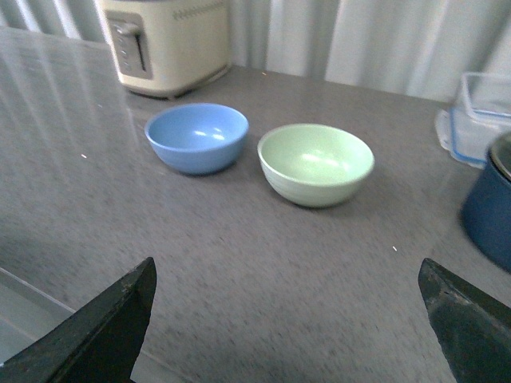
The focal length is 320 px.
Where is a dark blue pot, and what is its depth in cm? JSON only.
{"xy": [489, 200], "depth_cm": 31.7}
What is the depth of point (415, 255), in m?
0.33
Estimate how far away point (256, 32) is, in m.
0.76
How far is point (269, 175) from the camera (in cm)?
36.1
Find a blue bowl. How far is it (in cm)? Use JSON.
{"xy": [197, 136], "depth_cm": 48.1}
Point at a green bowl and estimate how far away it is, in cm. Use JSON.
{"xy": [317, 163], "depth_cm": 43.5}
